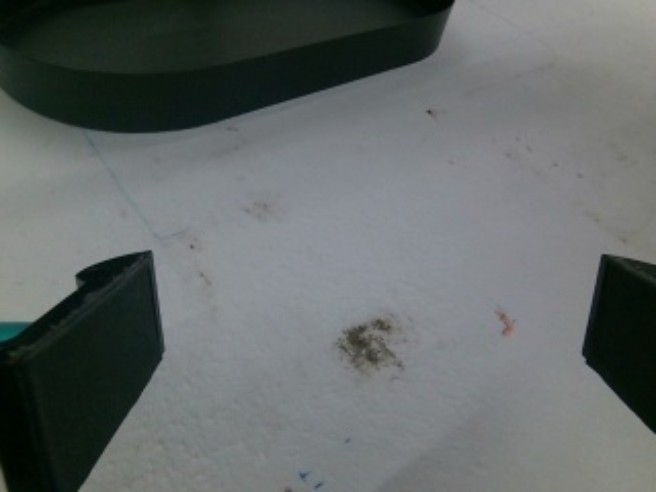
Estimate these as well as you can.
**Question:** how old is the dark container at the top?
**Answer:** Can't tell its age from a photo.

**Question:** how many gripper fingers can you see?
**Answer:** Two, one on each side.

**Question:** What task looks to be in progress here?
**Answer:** Possibly cleaning up the dark smudge on the white surface, but nothing is held and no tool is in view, so the task isn't certain.

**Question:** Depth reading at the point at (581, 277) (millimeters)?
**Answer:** 193 millimetres

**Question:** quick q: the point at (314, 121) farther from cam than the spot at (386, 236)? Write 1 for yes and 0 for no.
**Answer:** 1

